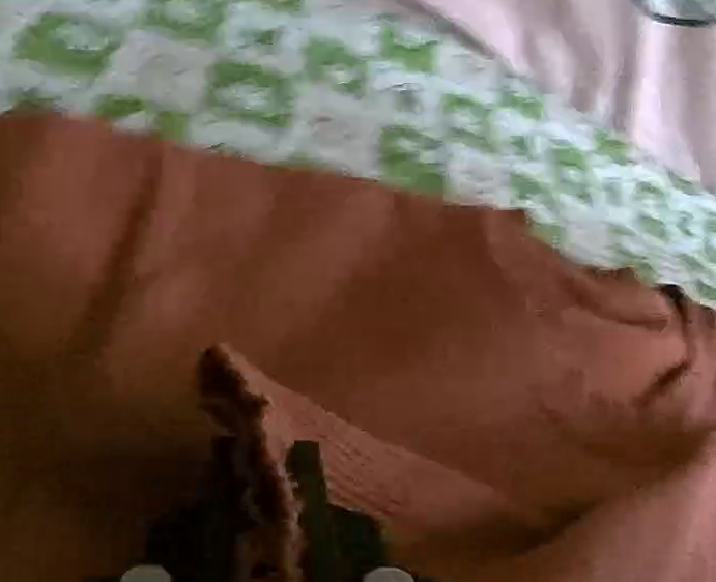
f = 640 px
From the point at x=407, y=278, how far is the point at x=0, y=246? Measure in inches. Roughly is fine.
Roughly 5 in in a straight line.

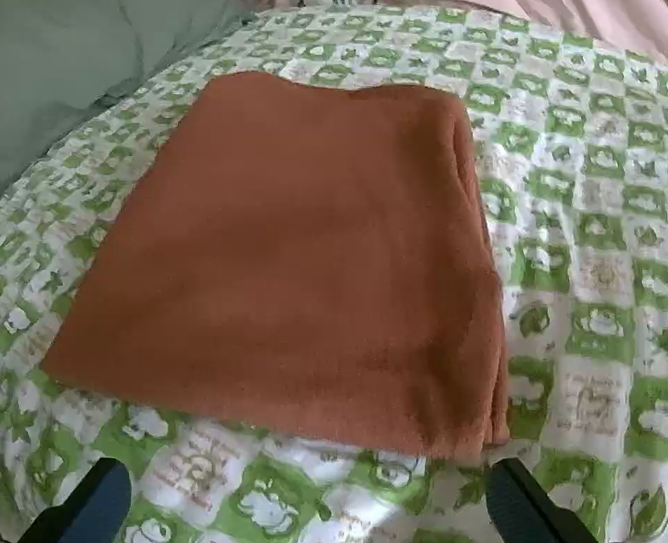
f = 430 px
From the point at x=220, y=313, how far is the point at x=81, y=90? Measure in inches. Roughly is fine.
Roughly 18 in in a straight line.

